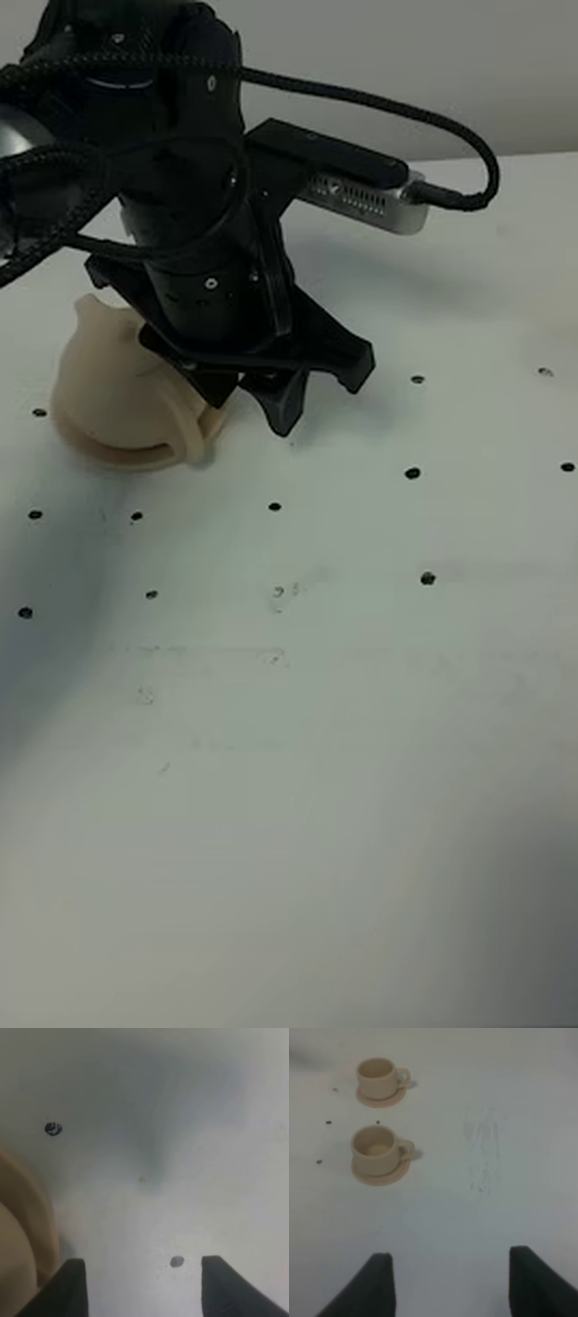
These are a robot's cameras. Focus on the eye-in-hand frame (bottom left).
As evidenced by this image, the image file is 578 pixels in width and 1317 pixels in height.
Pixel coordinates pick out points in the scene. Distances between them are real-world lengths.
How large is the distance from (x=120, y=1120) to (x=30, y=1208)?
55 mm

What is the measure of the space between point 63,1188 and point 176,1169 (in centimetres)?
5.3

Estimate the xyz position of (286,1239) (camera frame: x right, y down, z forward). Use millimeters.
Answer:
(68, 32, 179)

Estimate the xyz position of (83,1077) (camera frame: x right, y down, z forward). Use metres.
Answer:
(-0.025, -0.040, 0.153)

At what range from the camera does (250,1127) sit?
164mm

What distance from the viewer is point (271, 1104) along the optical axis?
0.16 metres

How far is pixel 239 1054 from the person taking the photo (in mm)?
156

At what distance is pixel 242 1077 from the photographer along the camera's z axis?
15.8 centimetres

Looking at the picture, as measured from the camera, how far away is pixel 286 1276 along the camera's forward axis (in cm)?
18.4

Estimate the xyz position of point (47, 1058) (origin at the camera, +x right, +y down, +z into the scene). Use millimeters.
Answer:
(-40, -47, 150)

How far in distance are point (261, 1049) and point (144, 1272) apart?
0.372ft

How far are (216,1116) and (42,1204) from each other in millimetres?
86

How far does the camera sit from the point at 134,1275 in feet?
0.59

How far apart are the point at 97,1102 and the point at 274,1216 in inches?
3.85

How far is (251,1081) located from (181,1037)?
3.6 cm

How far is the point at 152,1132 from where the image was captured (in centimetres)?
16.2

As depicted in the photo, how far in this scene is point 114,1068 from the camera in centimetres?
15.3

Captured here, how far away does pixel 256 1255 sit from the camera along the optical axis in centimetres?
18.0
